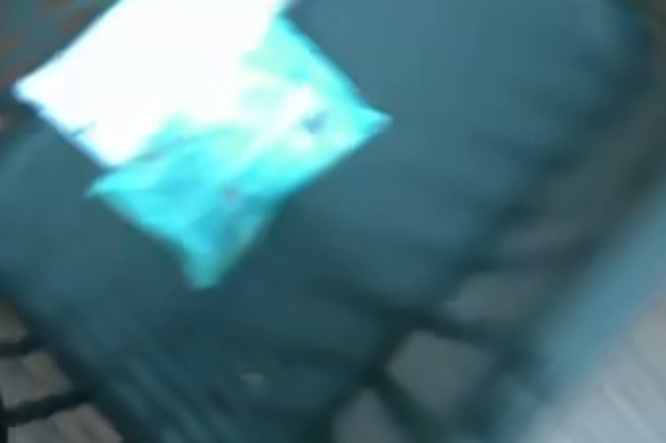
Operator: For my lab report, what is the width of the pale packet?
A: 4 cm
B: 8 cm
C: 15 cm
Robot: B
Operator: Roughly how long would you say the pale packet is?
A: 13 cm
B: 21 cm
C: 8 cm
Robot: A
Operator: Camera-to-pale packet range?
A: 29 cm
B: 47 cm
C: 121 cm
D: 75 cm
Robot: B
